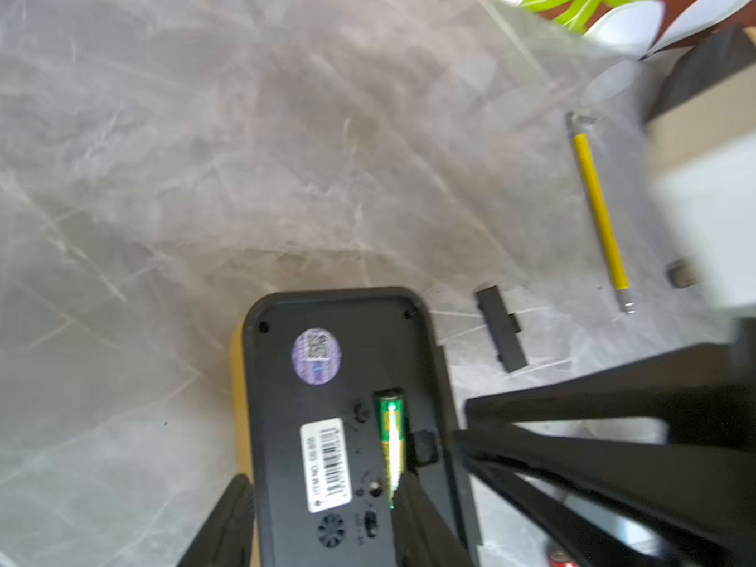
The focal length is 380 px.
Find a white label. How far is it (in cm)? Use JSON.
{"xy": [326, 469], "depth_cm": 15.8}
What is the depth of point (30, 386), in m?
0.157
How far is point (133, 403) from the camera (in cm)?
17.0
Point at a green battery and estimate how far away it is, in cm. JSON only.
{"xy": [389, 404], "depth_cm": 17.4}
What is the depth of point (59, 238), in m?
0.175
